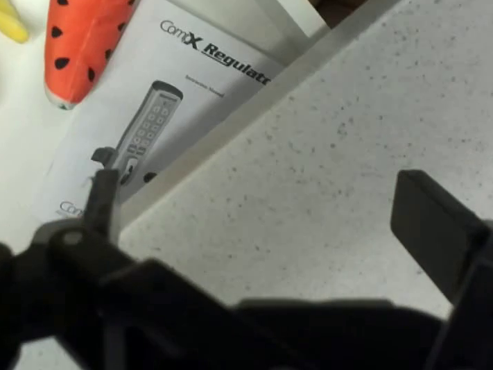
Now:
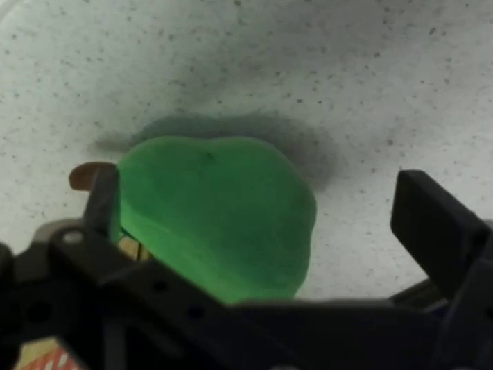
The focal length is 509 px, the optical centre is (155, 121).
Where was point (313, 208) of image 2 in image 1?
out of view
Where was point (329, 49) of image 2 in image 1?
hidden
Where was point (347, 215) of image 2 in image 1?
out of view
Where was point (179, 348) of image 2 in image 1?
on the gripper
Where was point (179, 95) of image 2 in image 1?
hidden
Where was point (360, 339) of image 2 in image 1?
on the gripper
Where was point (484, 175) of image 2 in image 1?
out of view
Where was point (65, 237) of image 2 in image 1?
on the gripper
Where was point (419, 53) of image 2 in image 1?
hidden
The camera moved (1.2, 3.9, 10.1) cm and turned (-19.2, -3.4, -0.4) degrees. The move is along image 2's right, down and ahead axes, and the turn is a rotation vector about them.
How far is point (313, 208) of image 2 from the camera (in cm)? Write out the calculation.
Match in image 1: out of view, so can't triangulate
Depth by eye ≈ 19.7 cm
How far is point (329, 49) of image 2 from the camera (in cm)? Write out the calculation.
Match in image 1: hidden, so can't triangulate
Depth by eye ≈ 19.1 cm
